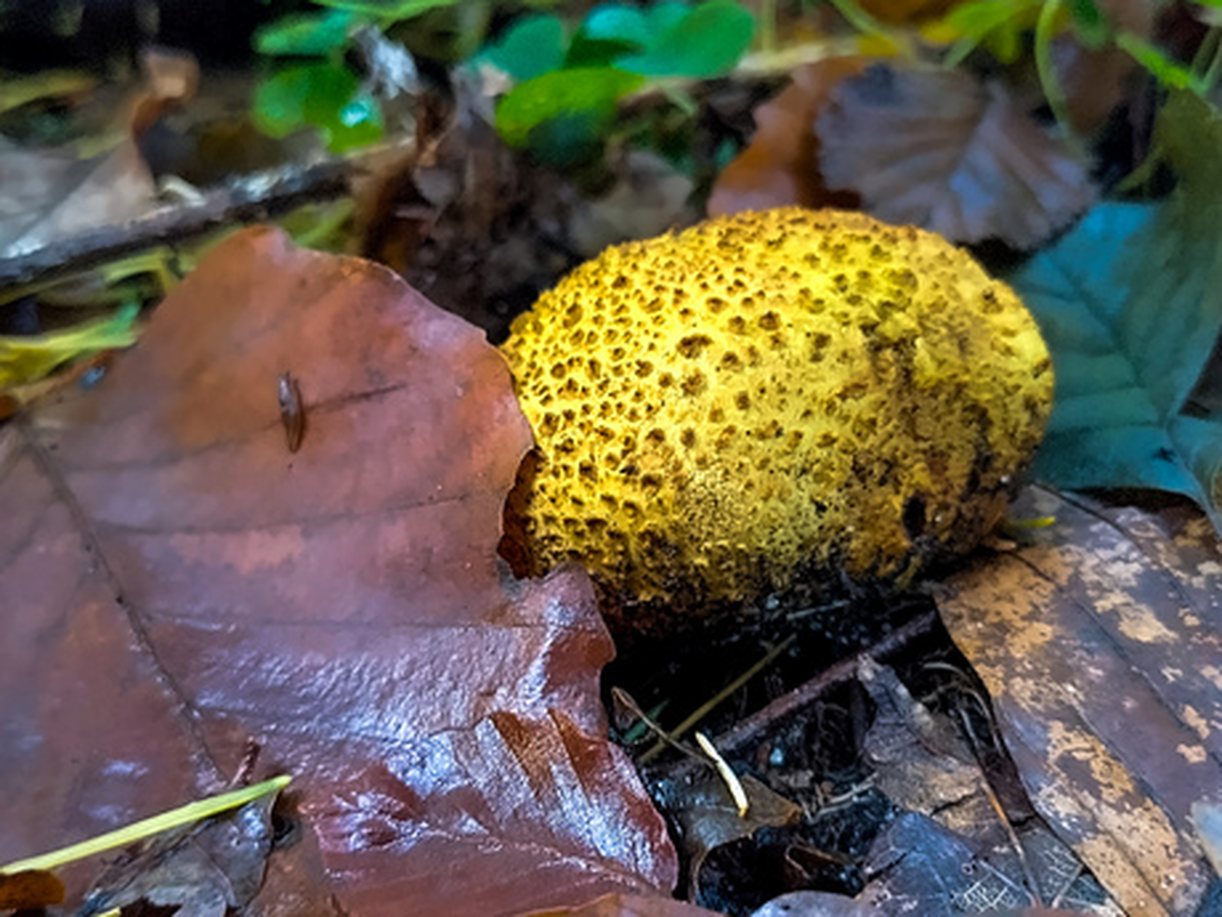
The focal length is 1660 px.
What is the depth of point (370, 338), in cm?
17.3
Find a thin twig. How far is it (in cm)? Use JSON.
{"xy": [811, 692], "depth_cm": 17.0}
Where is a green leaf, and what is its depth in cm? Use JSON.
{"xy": [564, 99], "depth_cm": 21.6}
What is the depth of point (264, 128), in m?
0.265
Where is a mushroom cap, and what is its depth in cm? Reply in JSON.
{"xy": [774, 405], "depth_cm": 16.8}
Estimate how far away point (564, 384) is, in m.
0.172
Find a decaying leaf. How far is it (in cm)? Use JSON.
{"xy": [949, 158], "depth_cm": 21.6}
